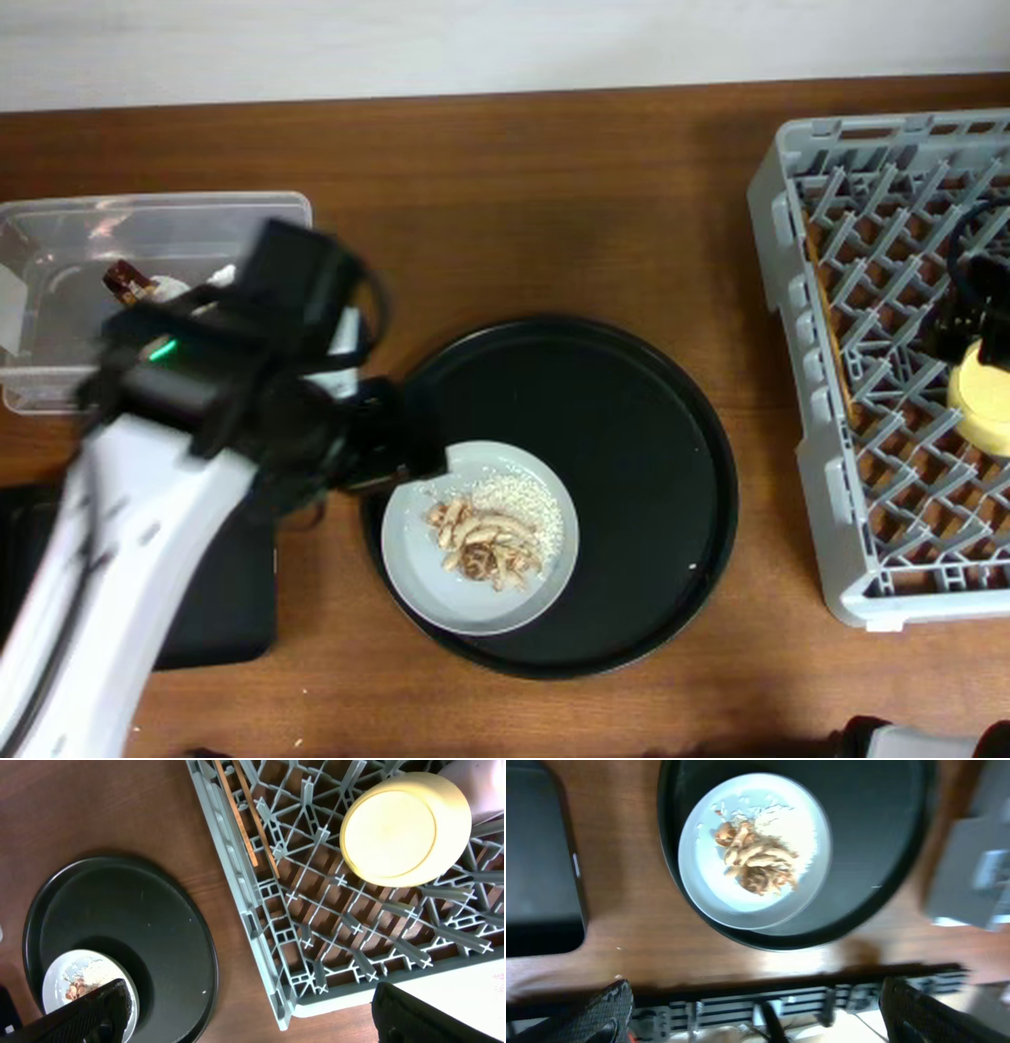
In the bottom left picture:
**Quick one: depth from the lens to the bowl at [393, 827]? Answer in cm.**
Somewhere near 23.7 centimeters.

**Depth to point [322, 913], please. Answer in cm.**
Close to 35.7 centimeters.

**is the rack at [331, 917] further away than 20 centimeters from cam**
Yes.

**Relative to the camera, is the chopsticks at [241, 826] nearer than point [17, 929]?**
Yes.

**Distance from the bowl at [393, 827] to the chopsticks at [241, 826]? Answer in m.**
0.183 meters

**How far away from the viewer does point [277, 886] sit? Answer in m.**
I'd estimate 0.358 meters.

